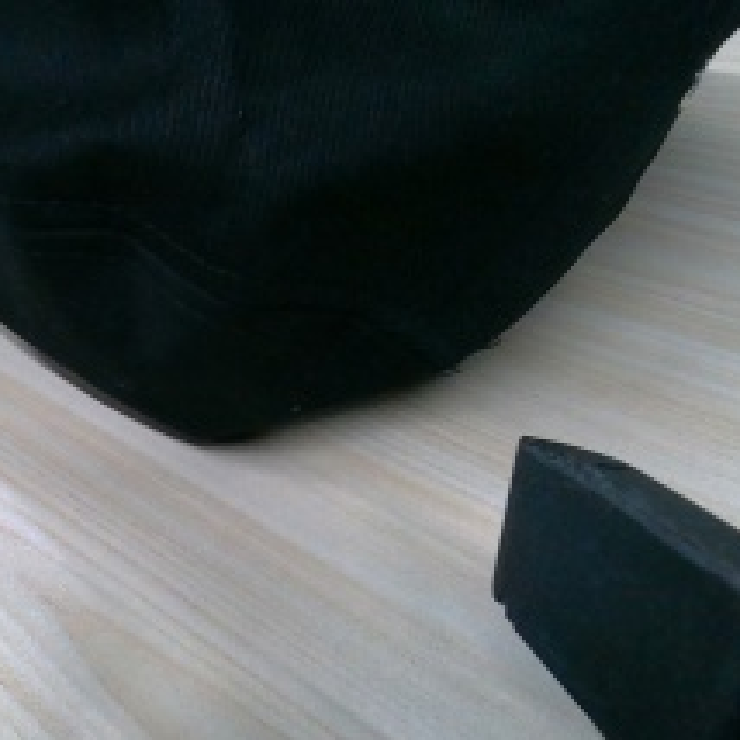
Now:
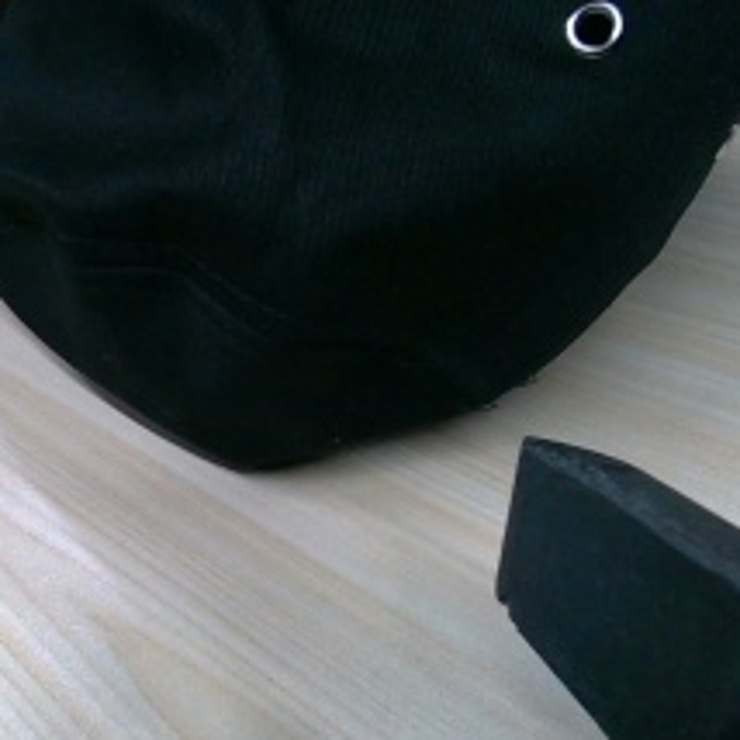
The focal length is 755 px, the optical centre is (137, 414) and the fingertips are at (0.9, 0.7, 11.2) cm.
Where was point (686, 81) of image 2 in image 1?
[653, 27]
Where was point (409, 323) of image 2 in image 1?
[368, 284]
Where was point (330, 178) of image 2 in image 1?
[280, 128]
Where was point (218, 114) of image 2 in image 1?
[163, 63]
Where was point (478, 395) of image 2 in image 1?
[440, 360]
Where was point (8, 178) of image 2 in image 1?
out of view
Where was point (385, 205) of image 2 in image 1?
[339, 157]
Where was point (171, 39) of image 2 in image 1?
out of view
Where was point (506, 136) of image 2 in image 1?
[465, 80]
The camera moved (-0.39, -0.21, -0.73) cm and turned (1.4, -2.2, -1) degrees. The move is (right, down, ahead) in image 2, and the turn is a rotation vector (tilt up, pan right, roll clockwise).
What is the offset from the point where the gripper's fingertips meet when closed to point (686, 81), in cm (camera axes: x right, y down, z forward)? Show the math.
Match in image 1: (653, 27)
Lens distortion: small
With the camera's turn undone = (653, 27) rotated by (-1.4, 2.2, 1) degrees = (697, 49)
Disparity in y = 49 - 81 = -32 px
Pixels from centre = 49 - 414 = -365 px
Depth = (focal length * move down - pixels from centre * move ahead) / disparity = (755 * (-0.21) - (-365) * (-0.73)) / (-32) = (-158.55 - 266.45) / (-32) = -425 / (-32) = 13.3 cm
Right of the camera = (x - centre x) * depth / focal length = (686 - 137) * 13.3 / 755 = 9.7 cm
Down from the camera = (y - centre y) * depth / focal length = (81 - 414) * 13.3 / 755 = -5.9 cm
From the fingertips = (right, down, depth) - fingertips = (9.7, -5.9, 13.3) - (0.9, 0.7, 11.2) = (8.8, -6.6, 2.1) cm
Would the fingertips close on that exact spot? no
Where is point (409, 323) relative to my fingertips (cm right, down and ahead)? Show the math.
Match in image 1: (368, 284)
Lens distortion: small
With the camera's turn undone = (368, 284) rotated by (-1.4, 2.2, 1) degrees = (401, 306)
Disparity in y = 306 - 323 = -17 px
Pixels from centre = 306 - 414 = -108 px
Depth = (focal length * move down - pixels from centre * move ahead) / disparity = (755 * (-0.21) - (-108) * (-0.73)) / (-17) = (-158.55 - 78.84) / (-17) = -237.39 / (-17) = 14.0 cm
Right of the camera = (x - centre x) * depth / focal length = (409 - 137) * 14.0 / 755 = 5.0 cm
Down from the camera = (y - centre y) * depth / focal length = (323 - 414) * 14.0 / 755 = -1.7 cm
From the fingertips = (right, down, depth) - fingertips = (5.0, -1.7, 14.0) - (0.9, 0.7, 11.2) = (4.1, -2.4, 2.8) cm
Would the fingertips close on that exact spot? no
